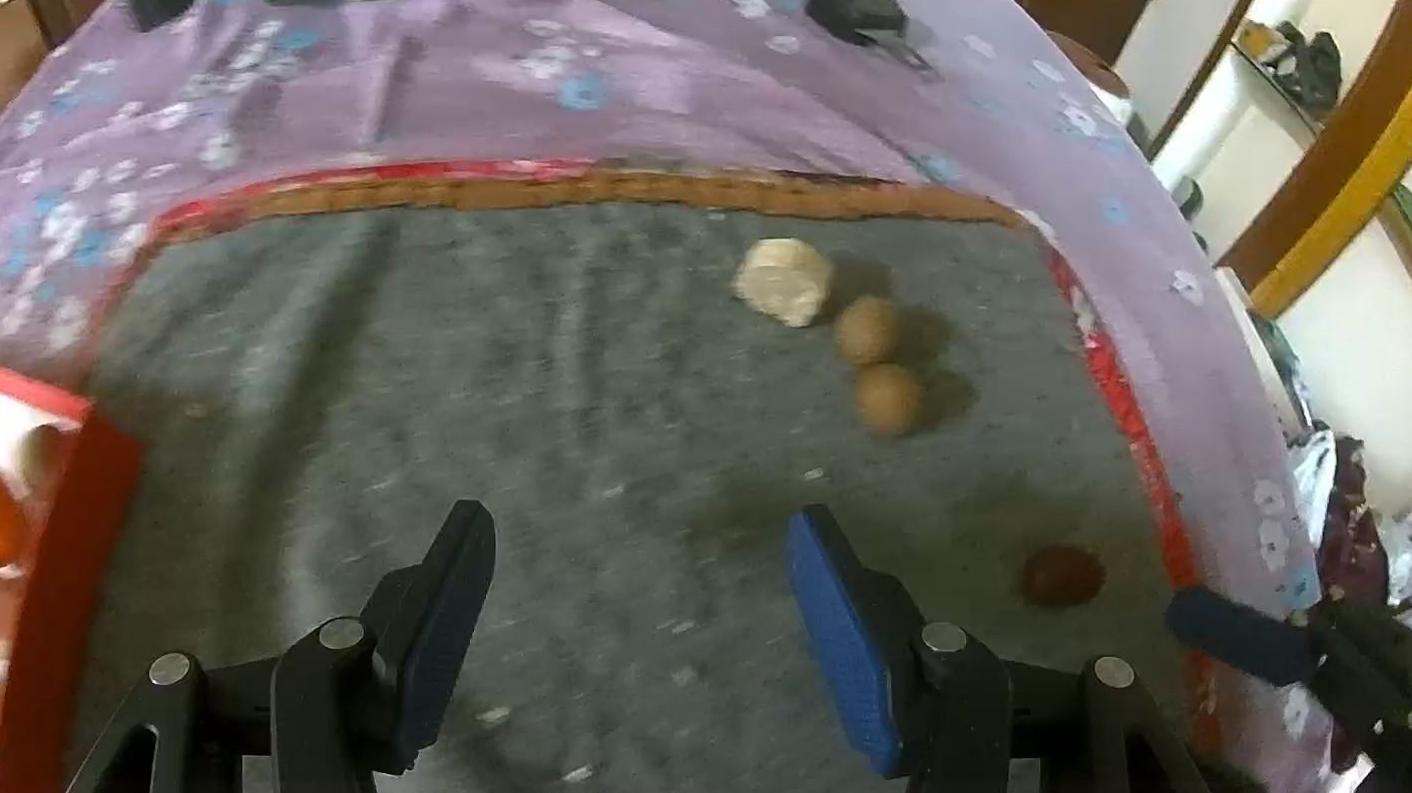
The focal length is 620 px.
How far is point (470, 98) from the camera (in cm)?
24.5
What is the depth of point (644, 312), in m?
0.189
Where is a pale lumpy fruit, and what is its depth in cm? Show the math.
Pixel: (785, 282)
Endpoints: (743, 259), (828, 299)
Size in the image = sqrt((828 - 743)^2 + (299 - 259)^2) = 94 px
Actual size: about 2.9 cm
Depth = focal length * actual size / size in the image = 620 * 2.9 / 94 = 19.1 cm
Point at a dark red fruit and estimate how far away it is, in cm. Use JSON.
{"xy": [1060, 575], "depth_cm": 14.1}
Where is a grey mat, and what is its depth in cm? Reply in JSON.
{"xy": [547, 418], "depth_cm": 16.9}
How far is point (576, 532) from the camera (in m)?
0.154
